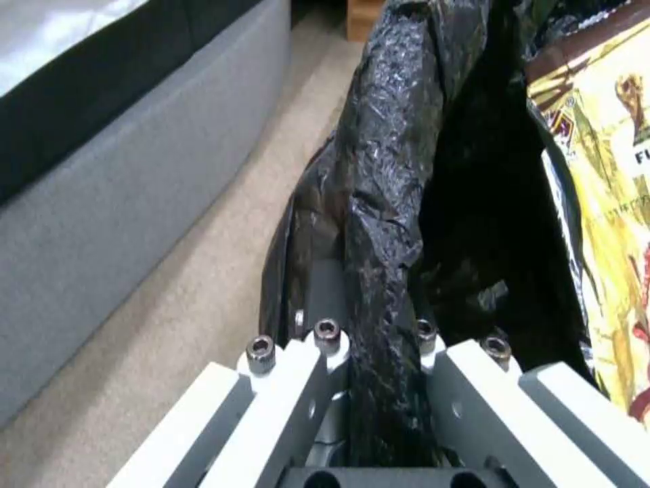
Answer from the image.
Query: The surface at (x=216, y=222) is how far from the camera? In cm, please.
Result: 58.8 centimetres
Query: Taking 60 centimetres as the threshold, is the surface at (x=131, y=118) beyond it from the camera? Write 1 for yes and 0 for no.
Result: 0
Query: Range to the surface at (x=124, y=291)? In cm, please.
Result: 47.7 centimetres
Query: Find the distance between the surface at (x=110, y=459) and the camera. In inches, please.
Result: 14.3 inches
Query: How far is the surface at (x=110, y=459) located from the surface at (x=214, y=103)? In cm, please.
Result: 41.5 centimetres
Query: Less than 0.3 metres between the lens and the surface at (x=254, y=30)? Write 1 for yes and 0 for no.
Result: 0
